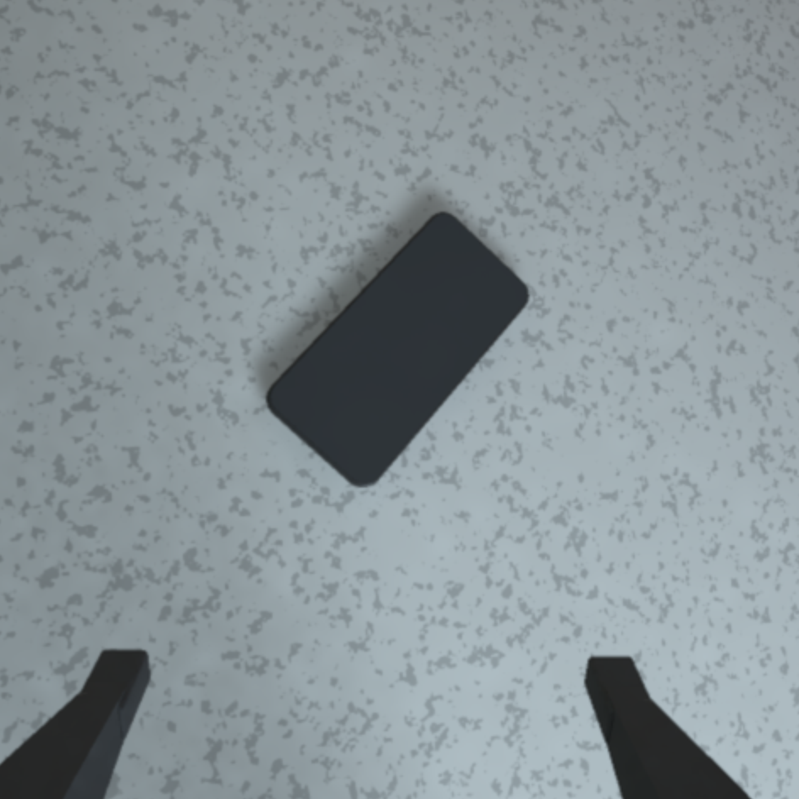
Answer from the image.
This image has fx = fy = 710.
how far left-right is the phone relative to the hand
Roughly is fine. Spell it out.
right one centimetre

Report fingertip-to-point at (454, 43) range. Roughly is fine. Spell it out.
thirty-eight centimetres

How far above or below the gripper's pointing line does the point at (503, 127) sit in the in-hand camera? Roughly is fine. Spell it out.
up ten centimetres

